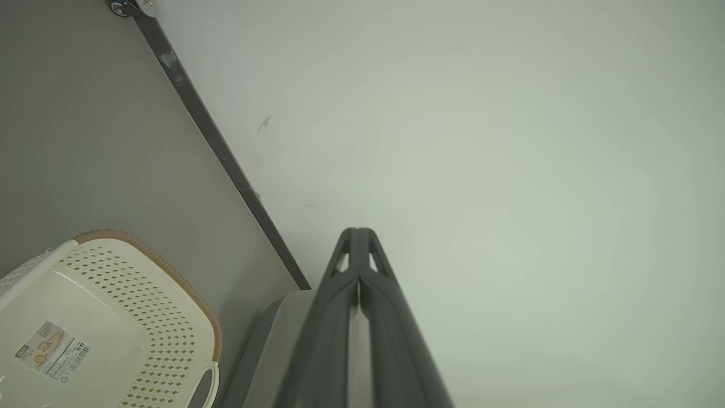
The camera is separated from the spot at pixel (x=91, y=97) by four hundred eighty-five millimetres.
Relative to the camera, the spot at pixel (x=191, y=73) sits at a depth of six hundred seven millimetres.
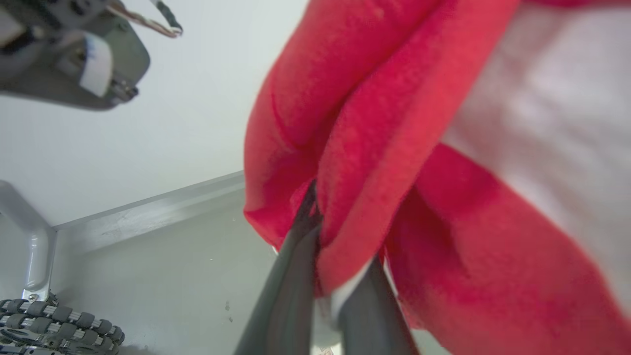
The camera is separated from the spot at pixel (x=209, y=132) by six hundred thirteen millimetres.
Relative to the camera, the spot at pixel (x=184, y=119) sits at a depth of five hundred fifty-nine millimetres.
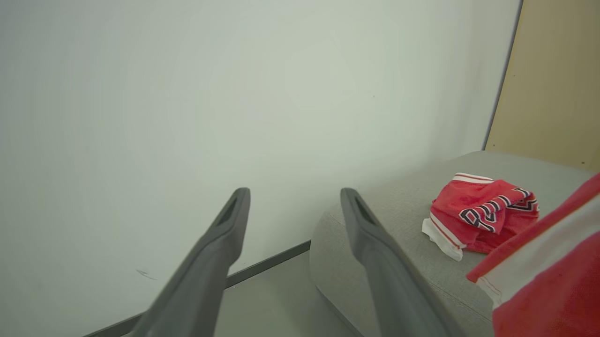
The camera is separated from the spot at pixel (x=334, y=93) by eight hundred four millimetres.
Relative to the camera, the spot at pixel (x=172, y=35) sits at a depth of five hundred nine millimetres.
